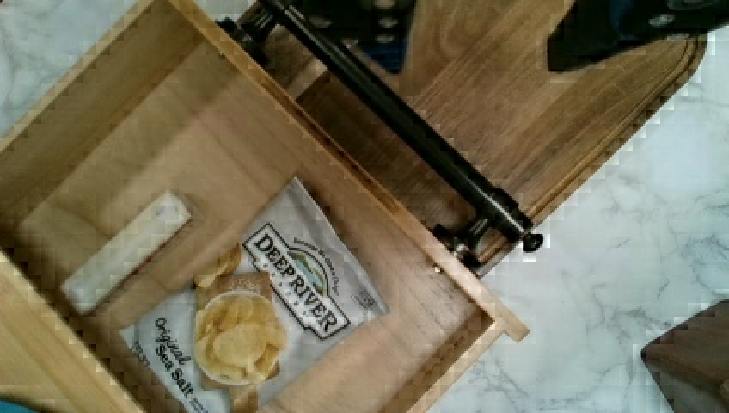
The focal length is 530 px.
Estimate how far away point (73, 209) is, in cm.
46.1
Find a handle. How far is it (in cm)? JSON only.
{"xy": [403, 129], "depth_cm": 38.9}
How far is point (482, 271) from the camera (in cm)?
44.5
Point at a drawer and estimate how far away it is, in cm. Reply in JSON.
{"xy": [104, 162], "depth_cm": 46.2}
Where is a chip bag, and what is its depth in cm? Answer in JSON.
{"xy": [258, 317], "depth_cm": 39.9}
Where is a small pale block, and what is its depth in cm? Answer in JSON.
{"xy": [126, 253], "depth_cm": 41.9}
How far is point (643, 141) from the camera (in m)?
0.452
